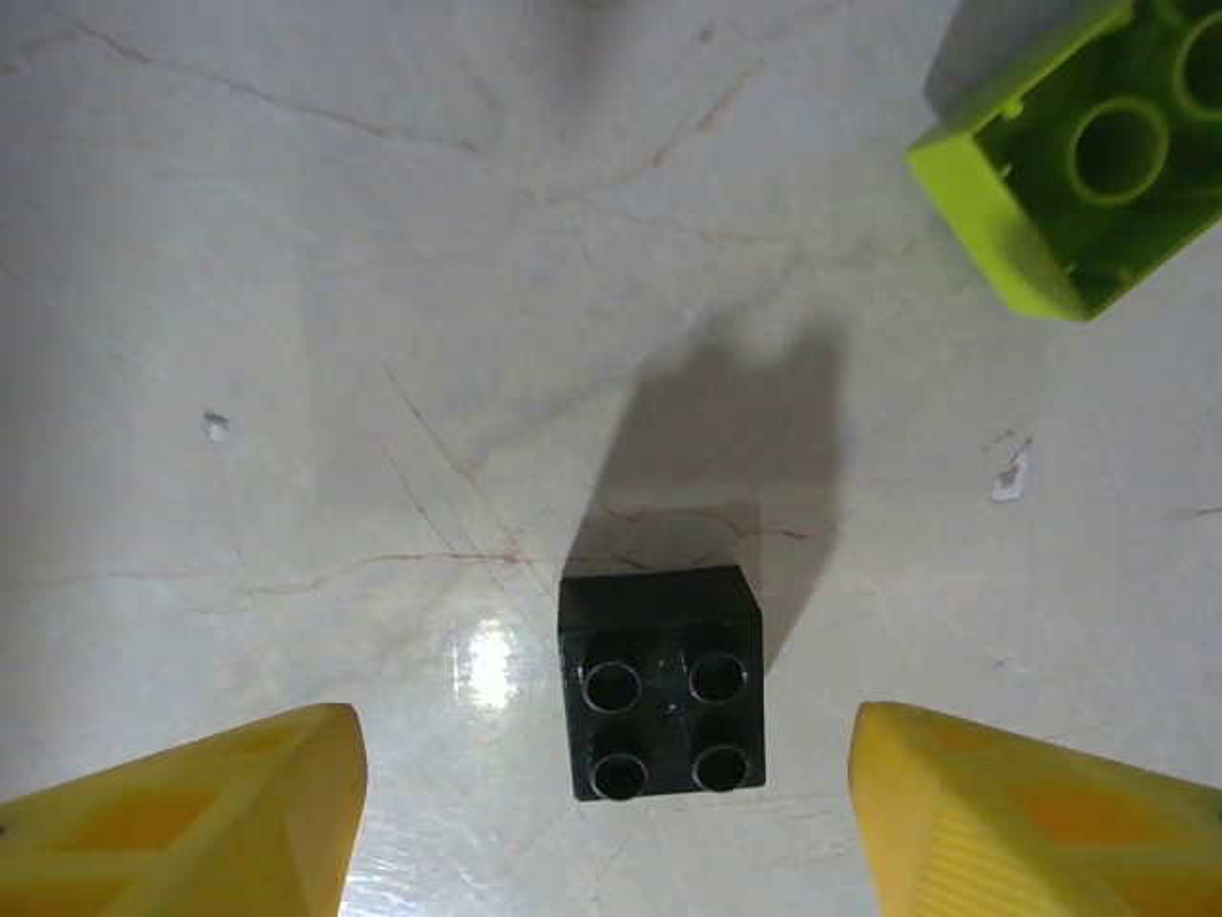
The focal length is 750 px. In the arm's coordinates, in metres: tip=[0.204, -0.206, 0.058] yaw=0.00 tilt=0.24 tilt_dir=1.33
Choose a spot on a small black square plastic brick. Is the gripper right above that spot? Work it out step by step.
Small black square plastic brick: at (659, 648)
Going straight down, the gripper lands at: (596, 661)
Error right in the image ≈ 0.010 m
Error up in the image ≈ 0.002 m
Image right, in the arm's axes = (cos(yaw), sin(yaw)) = (cos(0.00), sin(0.00)) = (1.000, 0.000)
Image up, in the arm's axes = (-sin(yaw), cos(yaw)) = (0.000, 1.000)
Move = error right × image right + error up × image up = 0.010 × (1.000, 0.000) + 0.002 × (0.000, 1.000) = (0.010, 0.002) m
Target = tip + move = (0.204, -0.206) + (0.010, 0.002) = (0.214, -0.204) m
Length of the move = √(0.010² + 0.002²) = 0.010 m
Lined up (within 0.02 m)? 0.010 < 0.02, so yes
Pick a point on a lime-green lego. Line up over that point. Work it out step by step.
Lime-green lego: at (1075, 172)
Going straight down, the gripper lands at: (596, 661)
Error right in the image ≈ 0.065 m
Error up in the image ≈ 0.070 m
Image right, in the arm's axes = (cos(yaw), sin(yaw)) = (cos(0.00), sin(0.00)) = (1.000, 0.000)
Image up, in the arm's axes = (-sin(yaw), cos(yaw)) = (0.000, 1.000)
Move = error right × image right + error up × image up = 0.065 × (1.000, 0.000) + 0.070 × (0.000, 1.000) = (0.065, 0.070) m
Target = tip + move = (0.204, -0.206) + (0.065, 0.070) = (0.269, -0.136) m
Length of the move = √(0.065² + 0.070²) = 0.096 m
Lined up already (within 0.02 m)? 0.096 ≥ 0.02, so no
